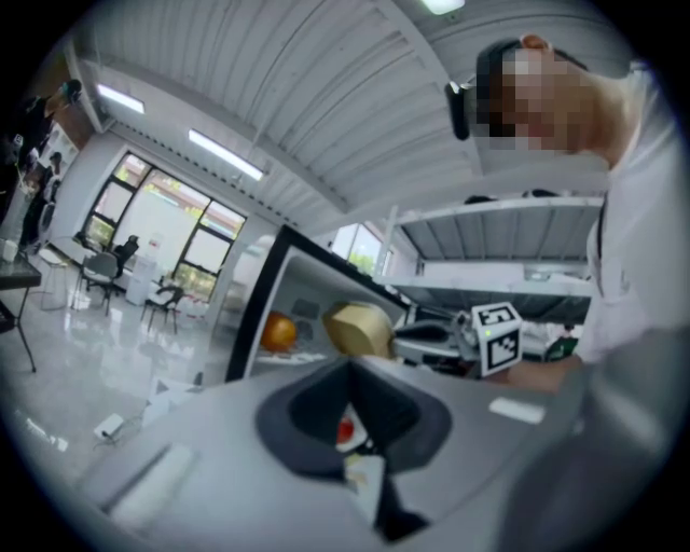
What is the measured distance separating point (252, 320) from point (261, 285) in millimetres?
45

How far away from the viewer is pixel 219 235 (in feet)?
9.652

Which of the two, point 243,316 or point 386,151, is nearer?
point 243,316

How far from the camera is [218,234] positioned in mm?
2924

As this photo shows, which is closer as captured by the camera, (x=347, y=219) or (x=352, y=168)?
(x=352, y=168)

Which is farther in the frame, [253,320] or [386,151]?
[386,151]

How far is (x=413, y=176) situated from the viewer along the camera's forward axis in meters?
1.721

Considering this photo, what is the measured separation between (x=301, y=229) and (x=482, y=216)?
12.274 feet

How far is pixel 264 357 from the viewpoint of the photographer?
0.202 metres

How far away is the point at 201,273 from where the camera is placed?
2731 millimetres

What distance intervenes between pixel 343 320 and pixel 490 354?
216 mm

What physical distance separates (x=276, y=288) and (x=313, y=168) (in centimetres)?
244.7

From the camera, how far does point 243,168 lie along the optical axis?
69.21 inches

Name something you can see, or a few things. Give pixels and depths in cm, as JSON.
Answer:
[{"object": "container", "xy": [361, 329], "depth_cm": 22.9}]

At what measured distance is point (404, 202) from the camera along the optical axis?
1.898m

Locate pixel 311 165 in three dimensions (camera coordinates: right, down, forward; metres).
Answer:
(-0.493, -1.552, 2.005)

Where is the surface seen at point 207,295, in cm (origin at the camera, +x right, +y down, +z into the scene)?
(-291.6, 42.7, 280.6)

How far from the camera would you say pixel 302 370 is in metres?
0.086
